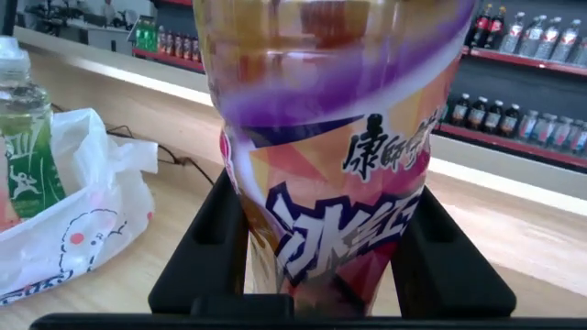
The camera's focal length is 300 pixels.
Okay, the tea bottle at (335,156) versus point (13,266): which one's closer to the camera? tea bottle at (335,156)
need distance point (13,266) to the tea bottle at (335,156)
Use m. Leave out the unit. 0.369
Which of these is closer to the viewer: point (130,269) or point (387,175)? point (387,175)
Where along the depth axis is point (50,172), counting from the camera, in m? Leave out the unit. 0.348
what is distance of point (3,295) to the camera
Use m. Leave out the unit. 0.278
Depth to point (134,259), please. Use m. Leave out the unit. 0.368
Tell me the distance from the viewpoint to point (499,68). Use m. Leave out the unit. 1.559
